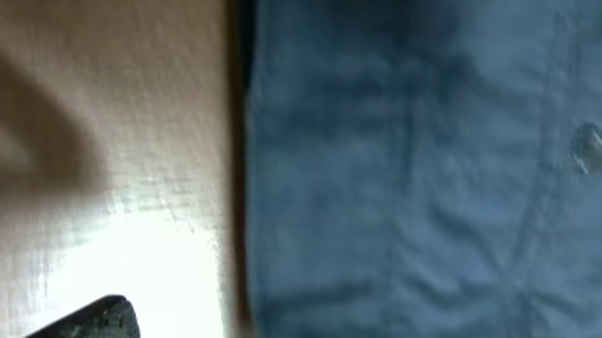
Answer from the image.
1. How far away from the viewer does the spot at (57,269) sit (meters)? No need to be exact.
0.13 m
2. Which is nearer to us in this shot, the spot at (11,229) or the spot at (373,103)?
the spot at (11,229)
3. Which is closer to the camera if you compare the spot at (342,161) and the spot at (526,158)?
the spot at (342,161)
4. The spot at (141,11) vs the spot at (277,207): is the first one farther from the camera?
nope
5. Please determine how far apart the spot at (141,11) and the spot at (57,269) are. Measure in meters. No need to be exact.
0.06 m
